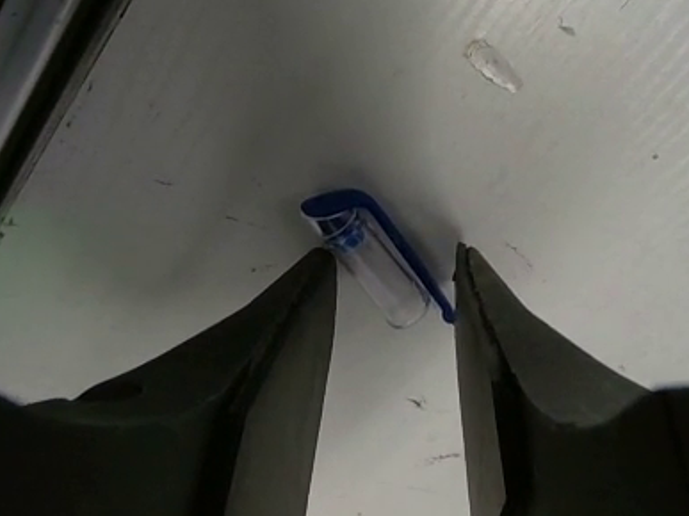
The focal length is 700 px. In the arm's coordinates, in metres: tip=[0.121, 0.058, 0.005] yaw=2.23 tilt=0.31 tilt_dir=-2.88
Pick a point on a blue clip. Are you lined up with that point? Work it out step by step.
Blue clip: pixel (383, 260)
Where the gripper would land: (392, 255)
Offset right in the image ≈ -0.002 m
Offset up in the image ≈ 0.002 m
Image right, in the arm's axes = (cos(yaw), sin(yaw)) = (cos(2.23), sin(2.23)) = (-0.612, 0.790)
Image up, in the arm's axes = (-sin(yaw), cos(yaw)) = (-0.790, -0.612)
Move = offset right × image right + offset up × image up = -0.002 × (-0.612, 0.790) + 0.002 × (-0.790, -0.612) = (0.000, -0.003) m
Goal = tip + move = (0.121, 0.058) + (0.000, -0.003) = (0.121, 0.055) m
Length of the move = √(0.000² + (-0.003)²) = 0.003 m
Lined up (within 0.02 m)? 0.003 < 0.02, so yes
